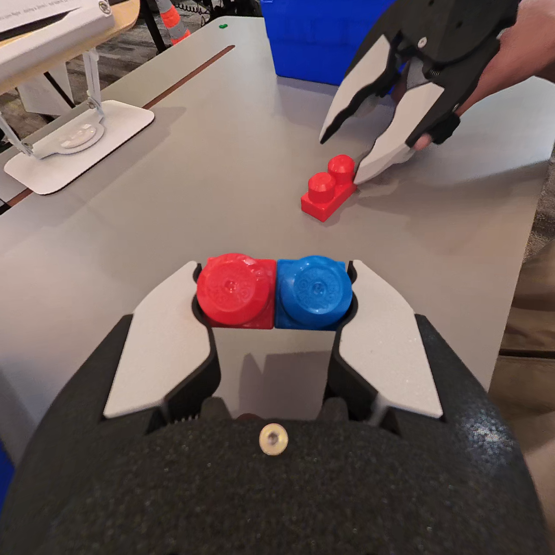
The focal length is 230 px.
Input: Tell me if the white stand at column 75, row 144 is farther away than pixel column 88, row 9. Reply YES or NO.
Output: YES.
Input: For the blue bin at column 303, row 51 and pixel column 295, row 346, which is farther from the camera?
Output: The blue bin at column 303, row 51.
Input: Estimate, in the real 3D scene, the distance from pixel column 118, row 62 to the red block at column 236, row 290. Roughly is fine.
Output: 3894 millimetres.
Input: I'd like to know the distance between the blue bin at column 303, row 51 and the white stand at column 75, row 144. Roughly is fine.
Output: 392 millimetres.
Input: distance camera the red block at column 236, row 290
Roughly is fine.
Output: 83 millimetres.
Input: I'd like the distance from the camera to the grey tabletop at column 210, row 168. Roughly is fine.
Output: 321 millimetres.
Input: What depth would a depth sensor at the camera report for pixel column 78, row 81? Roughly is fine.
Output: 2486 millimetres.
